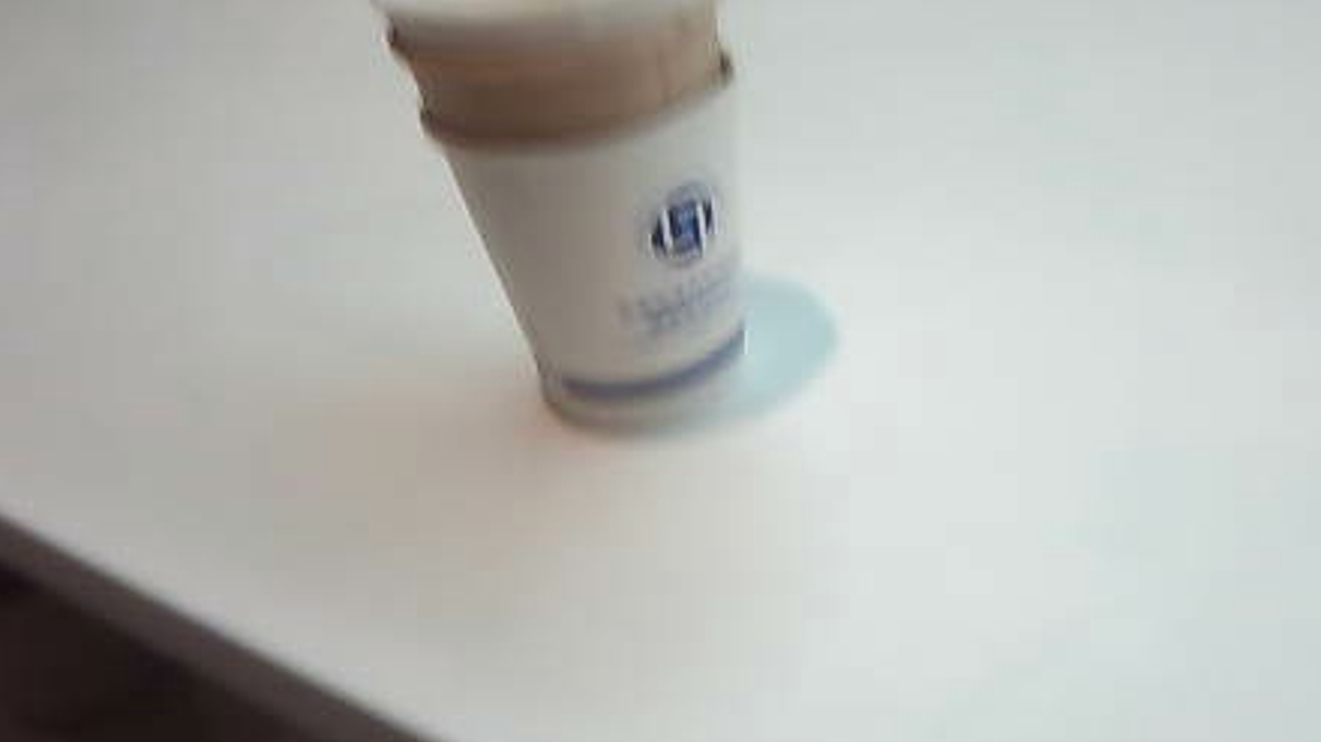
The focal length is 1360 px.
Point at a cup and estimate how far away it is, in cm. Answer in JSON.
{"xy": [553, 31], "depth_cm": 27.7}
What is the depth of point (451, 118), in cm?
29.5
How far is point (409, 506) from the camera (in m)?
0.334
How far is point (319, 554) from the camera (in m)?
0.322
